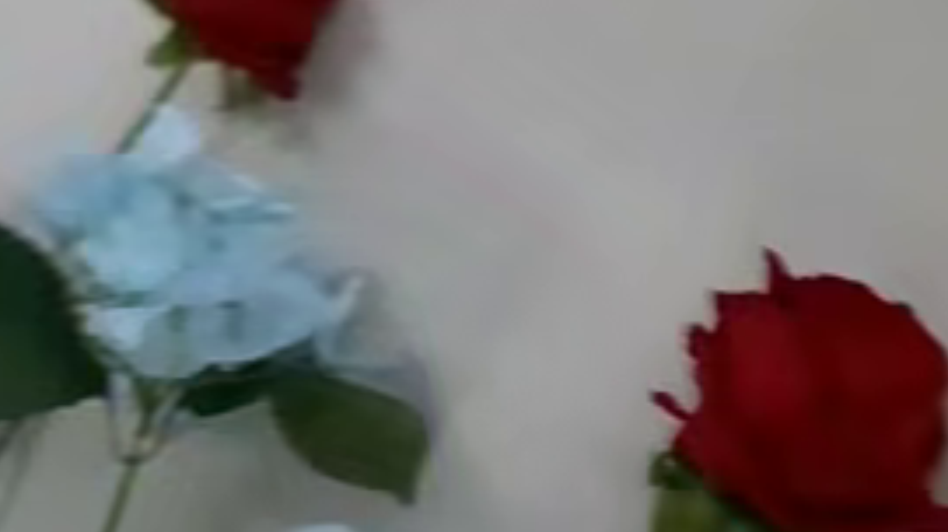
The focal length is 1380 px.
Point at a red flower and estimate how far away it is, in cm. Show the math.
Pixel: (820, 411)
Opposite edges: (685, 340), (936, 465)
Span in pixels = sqrt((936 - 685)**2 + (465 - 340)**2) = 280 px
Real span ~ 7.3 cm
Distance from the camera = focal length * real span / span in pixels = 1380 * 7.3 / 280 = 36.0 cm
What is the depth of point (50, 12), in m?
0.696
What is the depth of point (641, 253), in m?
0.453
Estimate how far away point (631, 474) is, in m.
0.429
